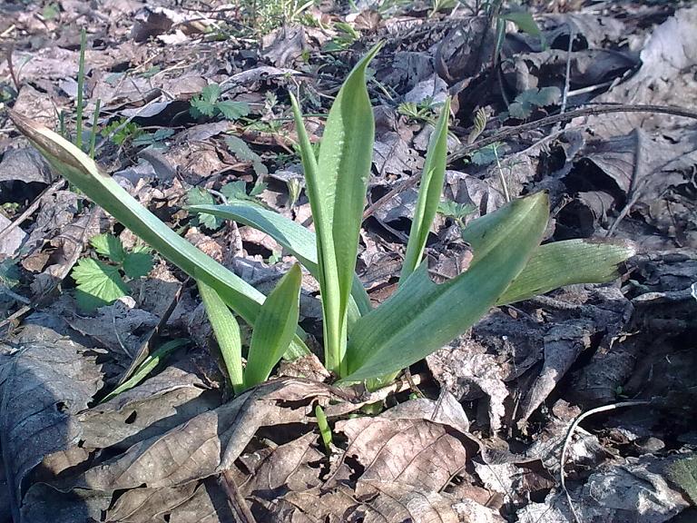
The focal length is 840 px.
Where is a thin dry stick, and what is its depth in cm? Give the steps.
Position in the image: (572, 434)
Edge pixels: (562, 488), (612, 403)
Apparent size = √((612 - 562)² + (488 - 403)²) = 99 px
Real size ≈ 3.9 cm
Distance = focal length · real size / apparent size = 840 · 3.9 / 99 = 33.1 cm
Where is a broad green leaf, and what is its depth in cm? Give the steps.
Position in the image: (340, 200)
Edge pixels: (329, 369), (373, 47)
Apparent size = √((373 - 329)² + (369 - 47)²) = 325 px
Real size ≈ 12.0 cm
Distance = focal length · real size / apparent size = 840 · 12.0 / 325 = 31.0 cm
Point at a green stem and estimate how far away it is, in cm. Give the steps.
Position in the image: (80, 90)
Edge pixels: (78, 148), (83, 27)
Apparent size = √((83 - 78)² + (148 - 27)²) = 121 px
Real size ≈ 6.6 cm
Distance = focal length · real size / apparent size = 840 · 6.6 / 121 = 45.8 cm
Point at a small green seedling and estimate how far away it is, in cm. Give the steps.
Position in the image: (337, 254)
Edge pixels: (14, 123), (613, 277)
Apparent size = √((613 - 14)² + (277 - 123)²) = 618 px
Real size ≈ 22.6 cm
Distance = focal length · real size / apparent size = 840 · 22.6 / 618 = 30.7 cm
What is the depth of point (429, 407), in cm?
33.6
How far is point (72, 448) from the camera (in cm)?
30.9
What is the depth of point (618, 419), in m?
0.347
